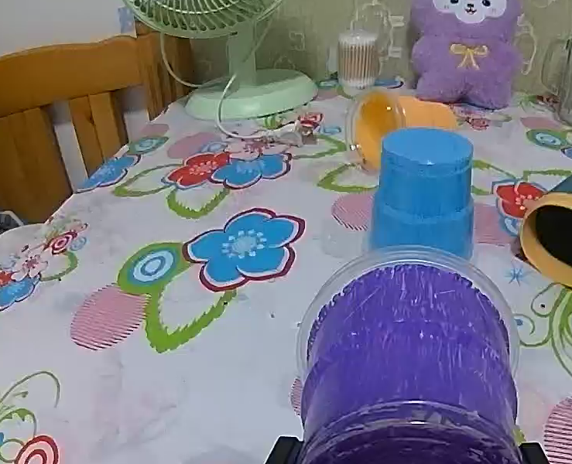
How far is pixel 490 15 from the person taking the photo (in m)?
0.51

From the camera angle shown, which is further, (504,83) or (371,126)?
(504,83)

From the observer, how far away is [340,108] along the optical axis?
0.57 metres

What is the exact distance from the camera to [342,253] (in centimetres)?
31.6

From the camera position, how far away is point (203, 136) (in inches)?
20.83

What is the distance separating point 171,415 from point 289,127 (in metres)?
0.32

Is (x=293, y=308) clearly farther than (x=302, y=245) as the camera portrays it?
No

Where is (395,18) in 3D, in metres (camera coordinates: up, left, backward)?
(0.311, -0.137, -0.621)

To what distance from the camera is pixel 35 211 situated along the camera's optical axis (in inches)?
35.81

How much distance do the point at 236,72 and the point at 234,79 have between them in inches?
0.71

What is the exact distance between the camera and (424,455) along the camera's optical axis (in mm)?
82

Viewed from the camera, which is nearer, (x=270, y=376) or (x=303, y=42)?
(x=270, y=376)

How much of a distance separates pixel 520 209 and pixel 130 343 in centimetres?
29.9

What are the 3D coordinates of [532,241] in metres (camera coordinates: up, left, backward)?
(-0.002, -0.161, -0.284)

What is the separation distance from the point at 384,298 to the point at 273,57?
0.64 meters

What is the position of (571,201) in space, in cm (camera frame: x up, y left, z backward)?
(2.4, -16.6, -24.6)

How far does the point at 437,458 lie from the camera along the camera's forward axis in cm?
8.1

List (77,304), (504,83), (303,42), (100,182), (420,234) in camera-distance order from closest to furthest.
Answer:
(420,234) < (77,304) < (100,182) < (504,83) < (303,42)

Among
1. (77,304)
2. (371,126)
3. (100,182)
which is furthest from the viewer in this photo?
(100,182)

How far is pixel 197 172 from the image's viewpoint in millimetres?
453

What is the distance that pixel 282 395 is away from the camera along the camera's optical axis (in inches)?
8.80

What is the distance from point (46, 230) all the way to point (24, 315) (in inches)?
4.60

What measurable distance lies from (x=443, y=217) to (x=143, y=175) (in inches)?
12.46
